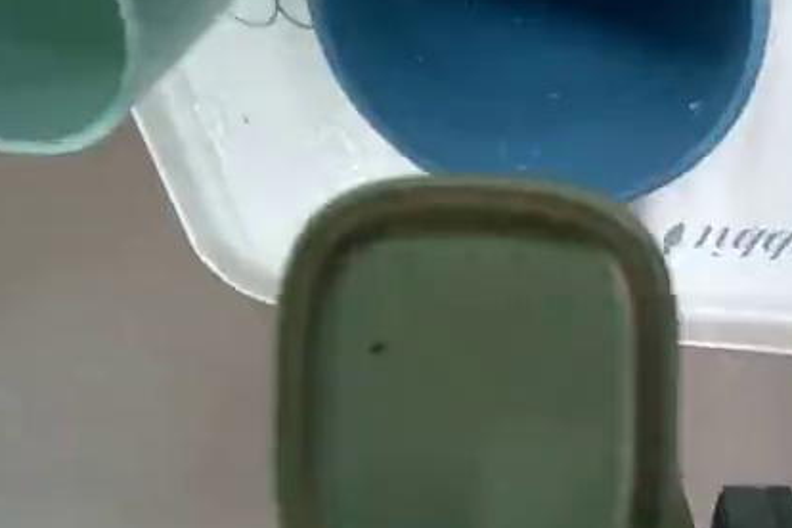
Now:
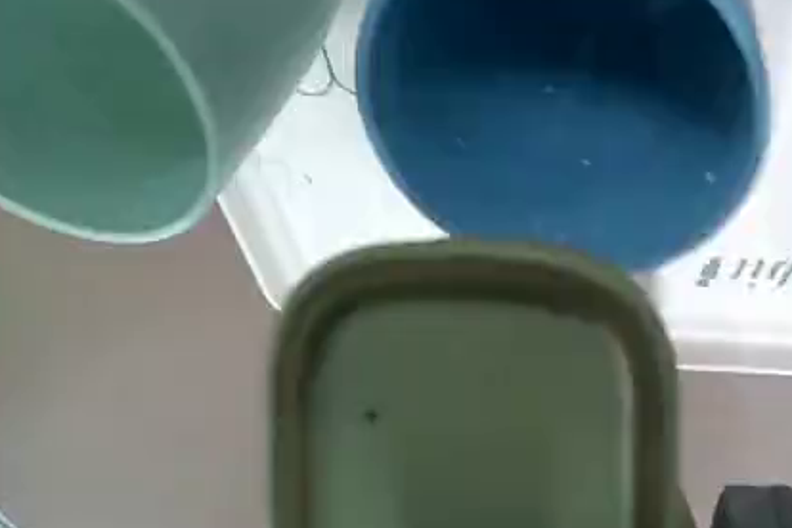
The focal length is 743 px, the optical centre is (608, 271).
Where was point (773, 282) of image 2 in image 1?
[738, 251]
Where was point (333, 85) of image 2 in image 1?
[279, 17]
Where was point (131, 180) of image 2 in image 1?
[36, 90]
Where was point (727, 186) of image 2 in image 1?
[715, 113]
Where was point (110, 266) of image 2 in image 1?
[20, 212]
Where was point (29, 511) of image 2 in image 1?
out of view
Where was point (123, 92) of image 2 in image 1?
out of view
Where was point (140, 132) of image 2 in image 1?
[50, 40]
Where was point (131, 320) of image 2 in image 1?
[43, 274]
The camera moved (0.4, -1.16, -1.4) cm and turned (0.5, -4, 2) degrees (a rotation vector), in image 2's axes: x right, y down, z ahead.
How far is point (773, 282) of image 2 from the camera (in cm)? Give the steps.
Match in image 1: (738, 251)
Lens distortion: small
Corrected for the turn = (738, 251) rotated by (-0.5, 4, -2) degrees = (791, 252)
Parallax in y = 252 − 282 = -30 px
Pixels from centre = 252 − 271 = -19 px
Depth = (focal length × move down − pixels from centre × move ahead) / parallax = (743 × (-1.16) − (-19) × (-1.4)) / (-30) = (-861.88 − 26.6) / (-30) = -888.48 / (-30) = 29.6 cm
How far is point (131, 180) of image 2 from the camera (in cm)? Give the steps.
Match in image 1: (36, 90)
Lens distortion: small
Corrected for the turn = (36, 90) rotated by (-0.5, 4, -2) degrees = (110, 124)
Parallax in y = 124 − 180 = -56 px
Pixels from centre = 124 − 271 = -147 px
Depth = (focal length × move down − pixels from centre × move ahead) / parallax = (743 × (-1.16) − (-147) × (-1.4)) / (-56) = (-861.88 − 205.8) / (-56) = -1067.68 / (-56) = 19.1 cm
